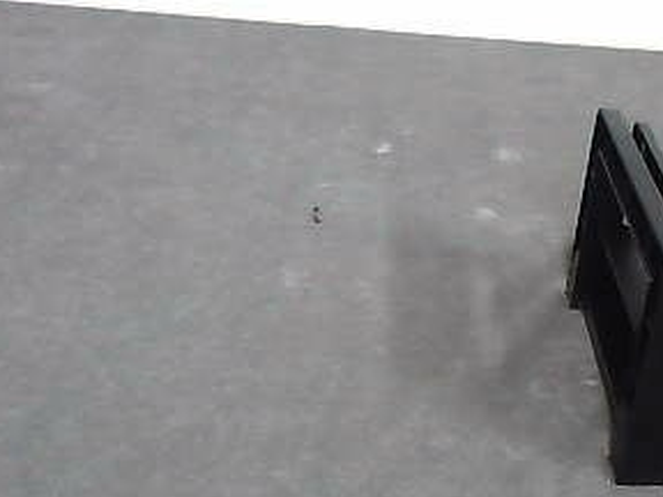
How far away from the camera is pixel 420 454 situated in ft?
1.065

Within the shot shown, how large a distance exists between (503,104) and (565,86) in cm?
5.5

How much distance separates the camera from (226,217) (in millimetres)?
467

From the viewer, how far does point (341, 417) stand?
0.340 metres

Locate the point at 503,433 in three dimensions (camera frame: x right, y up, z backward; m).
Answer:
(0.055, -0.060, -0.334)

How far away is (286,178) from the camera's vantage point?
50.6 cm

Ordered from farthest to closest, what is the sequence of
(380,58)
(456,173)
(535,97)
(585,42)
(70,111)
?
(585,42) → (380,58) → (535,97) → (70,111) → (456,173)

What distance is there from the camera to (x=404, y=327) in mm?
391

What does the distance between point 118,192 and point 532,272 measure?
188mm

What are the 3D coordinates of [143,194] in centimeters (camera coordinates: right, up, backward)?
(-8.2, 2.3, -48.5)

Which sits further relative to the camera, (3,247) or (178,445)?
(3,247)

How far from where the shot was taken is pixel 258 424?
33.7 cm

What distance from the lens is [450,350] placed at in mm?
378

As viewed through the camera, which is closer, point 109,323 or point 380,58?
point 109,323

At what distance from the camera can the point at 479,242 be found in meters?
0.455

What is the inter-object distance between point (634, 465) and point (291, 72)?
390mm

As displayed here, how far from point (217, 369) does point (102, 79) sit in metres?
0.296

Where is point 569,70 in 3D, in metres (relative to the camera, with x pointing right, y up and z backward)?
(0.152, 0.114, -0.668)

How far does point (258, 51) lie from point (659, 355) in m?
0.428

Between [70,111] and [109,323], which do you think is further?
[70,111]

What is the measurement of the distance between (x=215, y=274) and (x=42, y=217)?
8.6 centimetres

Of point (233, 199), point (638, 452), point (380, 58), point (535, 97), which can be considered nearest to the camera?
point (638, 452)

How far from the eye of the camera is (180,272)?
423 millimetres
